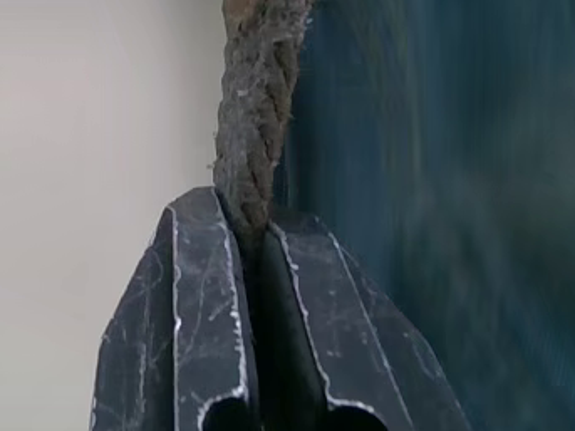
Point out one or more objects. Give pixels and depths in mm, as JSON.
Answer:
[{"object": "belt", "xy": [264, 61], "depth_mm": 75}]

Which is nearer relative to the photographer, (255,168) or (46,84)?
(255,168)

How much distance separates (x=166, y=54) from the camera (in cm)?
14.4

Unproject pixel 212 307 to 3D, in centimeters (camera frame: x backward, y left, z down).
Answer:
(-6.6, 0.8, 0.9)

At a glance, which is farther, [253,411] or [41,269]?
[41,269]

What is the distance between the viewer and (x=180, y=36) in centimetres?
14.4

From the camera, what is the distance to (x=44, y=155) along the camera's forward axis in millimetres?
138

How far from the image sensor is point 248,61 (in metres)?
0.077

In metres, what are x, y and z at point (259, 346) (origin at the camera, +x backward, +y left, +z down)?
(-0.075, 0.003, 0.014)

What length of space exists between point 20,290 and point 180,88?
56 millimetres

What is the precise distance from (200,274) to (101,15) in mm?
94

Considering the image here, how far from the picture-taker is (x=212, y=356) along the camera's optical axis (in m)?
0.062

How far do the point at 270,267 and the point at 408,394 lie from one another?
0.067ft

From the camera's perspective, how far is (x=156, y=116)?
14.3 cm

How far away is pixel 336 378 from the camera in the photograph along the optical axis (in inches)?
2.52

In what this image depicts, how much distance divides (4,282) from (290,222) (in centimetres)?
8.2

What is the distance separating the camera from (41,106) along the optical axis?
138mm
